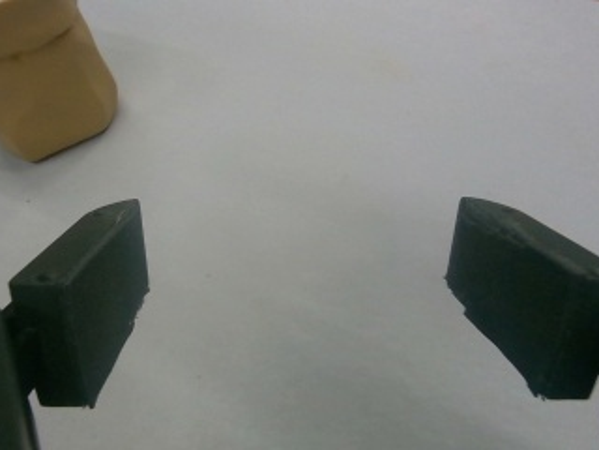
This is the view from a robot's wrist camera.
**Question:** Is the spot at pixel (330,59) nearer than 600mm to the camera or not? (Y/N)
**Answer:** Y.

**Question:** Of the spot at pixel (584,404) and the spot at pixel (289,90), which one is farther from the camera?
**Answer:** The spot at pixel (289,90) sits farther back.

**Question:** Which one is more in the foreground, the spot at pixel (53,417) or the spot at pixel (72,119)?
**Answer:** Should be the spot at pixel (53,417).

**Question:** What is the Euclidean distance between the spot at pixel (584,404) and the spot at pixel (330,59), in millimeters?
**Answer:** Roughly 217mm in a straight line.

